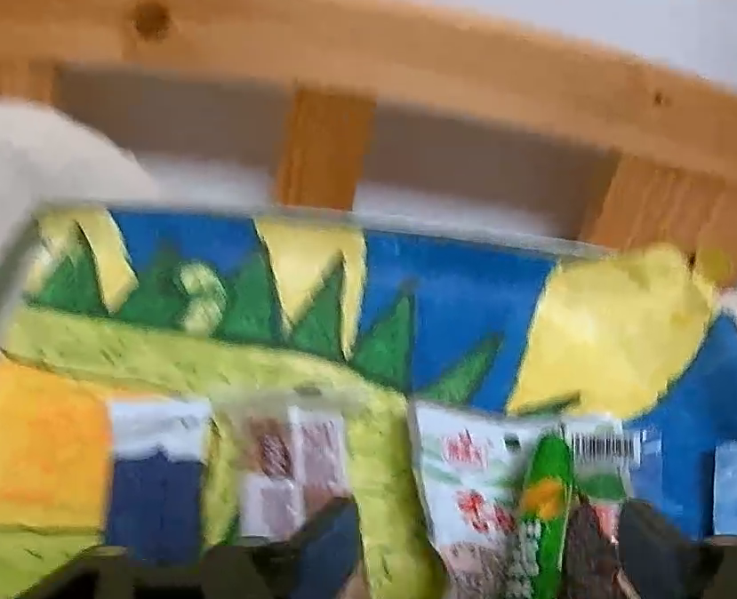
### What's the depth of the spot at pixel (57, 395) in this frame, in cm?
roughly 26.0 centimetres

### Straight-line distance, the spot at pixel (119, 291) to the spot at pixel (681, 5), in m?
roughly 0.375 metres

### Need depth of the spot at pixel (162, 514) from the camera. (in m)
roughly 0.208 metres

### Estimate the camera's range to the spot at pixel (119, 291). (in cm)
roughly 30.0 centimetres

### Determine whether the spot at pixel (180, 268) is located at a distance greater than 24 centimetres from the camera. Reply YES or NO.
YES

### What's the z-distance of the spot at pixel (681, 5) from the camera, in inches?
roughly 14.4 inches

